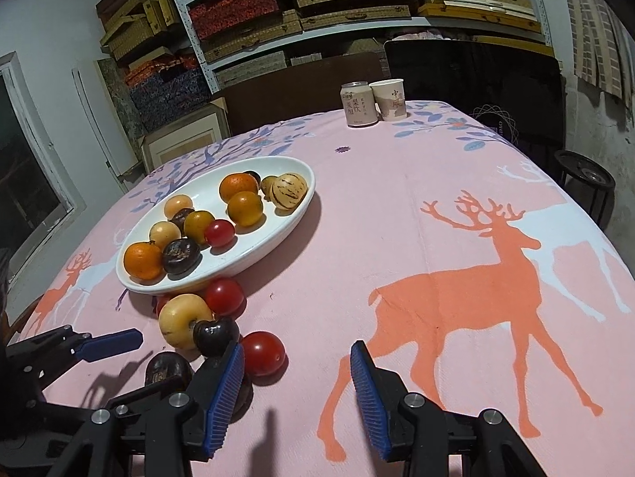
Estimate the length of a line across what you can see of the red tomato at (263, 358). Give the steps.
Real size ≈ 2.7 cm
Edge pixels: (260, 331), (266, 374)
Size in the image = √((266 - 260)² + (374 - 331)²) = 43 px
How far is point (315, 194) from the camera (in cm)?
32.0
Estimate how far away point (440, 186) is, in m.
0.263
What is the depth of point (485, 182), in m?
0.242
